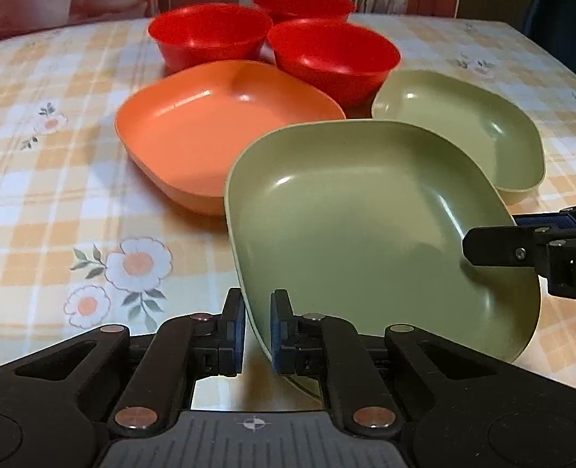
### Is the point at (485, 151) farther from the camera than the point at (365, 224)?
Yep

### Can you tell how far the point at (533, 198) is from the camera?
Looks like 29.5 centimetres.

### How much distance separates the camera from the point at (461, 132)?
33.7 centimetres, roughly.

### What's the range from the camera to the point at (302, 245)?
Roughly 19.9 centimetres.

